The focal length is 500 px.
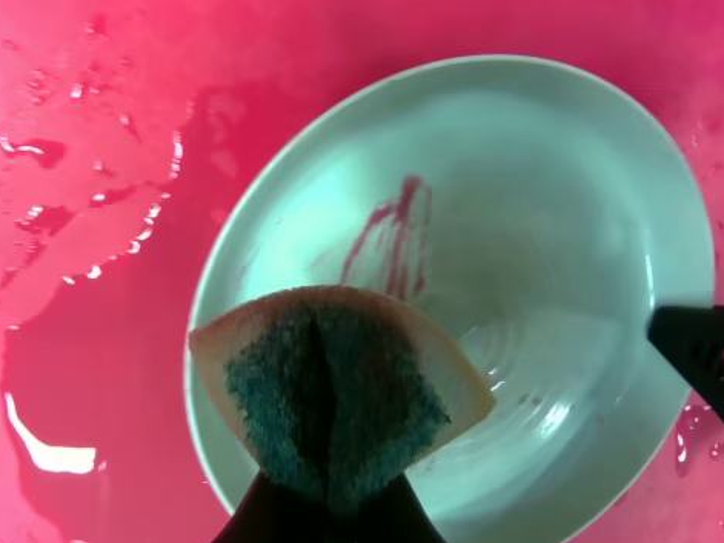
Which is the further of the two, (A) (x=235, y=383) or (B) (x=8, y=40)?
(B) (x=8, y=40)

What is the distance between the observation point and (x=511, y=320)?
184 mm

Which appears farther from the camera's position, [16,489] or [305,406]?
[16,489]

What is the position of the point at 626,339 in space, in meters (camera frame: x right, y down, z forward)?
(0.103, 0.027, 0.200)

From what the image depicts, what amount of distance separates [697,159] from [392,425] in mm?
182

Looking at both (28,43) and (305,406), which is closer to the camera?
(305,406)

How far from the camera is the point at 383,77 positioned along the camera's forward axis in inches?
5.94

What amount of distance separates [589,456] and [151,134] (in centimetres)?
20.1

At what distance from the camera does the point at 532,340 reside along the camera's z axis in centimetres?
19.0

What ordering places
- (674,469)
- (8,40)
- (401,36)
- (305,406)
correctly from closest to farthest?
(305,406)
(8,40)
(401,36)
(674,469)

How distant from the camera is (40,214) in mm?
133

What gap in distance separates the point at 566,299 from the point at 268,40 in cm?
13.6

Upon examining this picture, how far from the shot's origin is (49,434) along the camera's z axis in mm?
149

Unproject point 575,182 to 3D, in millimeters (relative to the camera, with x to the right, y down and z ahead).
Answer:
(73, -30, 174)

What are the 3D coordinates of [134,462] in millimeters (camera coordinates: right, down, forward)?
(-75, 63, 160)

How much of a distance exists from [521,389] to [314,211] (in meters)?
0.107

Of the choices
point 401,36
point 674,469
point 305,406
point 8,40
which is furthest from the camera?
point 674,469

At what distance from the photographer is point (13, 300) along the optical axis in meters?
0.137

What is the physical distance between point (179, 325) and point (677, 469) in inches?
9.10

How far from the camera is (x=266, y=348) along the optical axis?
0.077 metres

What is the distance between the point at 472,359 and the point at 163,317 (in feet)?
0.354

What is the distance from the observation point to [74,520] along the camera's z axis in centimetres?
15.9

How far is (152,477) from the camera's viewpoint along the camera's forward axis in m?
0.163
